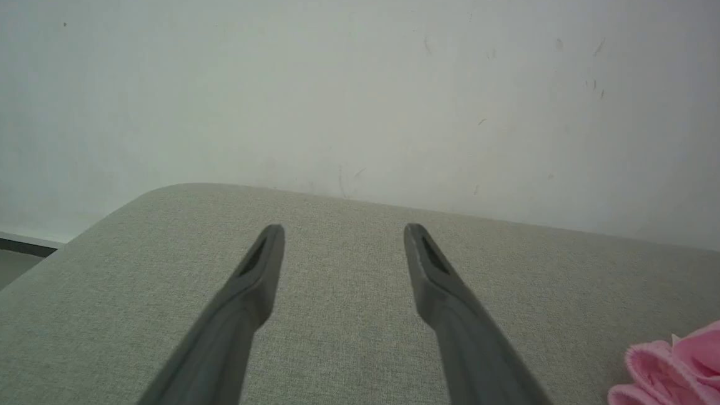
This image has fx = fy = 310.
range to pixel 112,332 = 23 cm.
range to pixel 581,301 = 30 cm.
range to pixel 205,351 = 6 cm.
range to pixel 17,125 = 63 cm.
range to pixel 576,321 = 28 cm.
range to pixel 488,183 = 59 cm.
